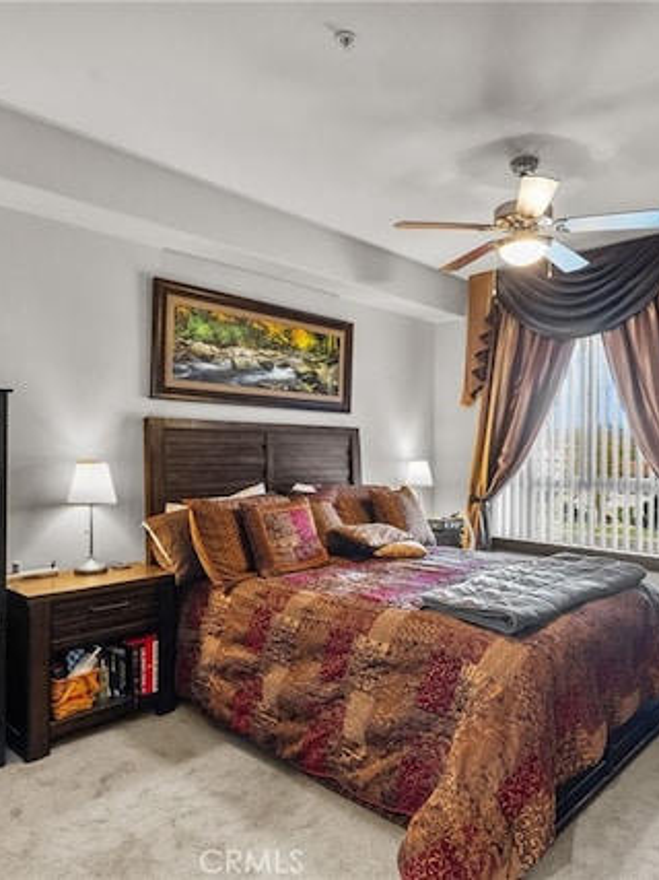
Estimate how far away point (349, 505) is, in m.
4.18
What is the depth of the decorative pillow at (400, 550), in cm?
365.6
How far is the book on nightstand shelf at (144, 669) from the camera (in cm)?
316.4
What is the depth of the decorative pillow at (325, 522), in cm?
382.9
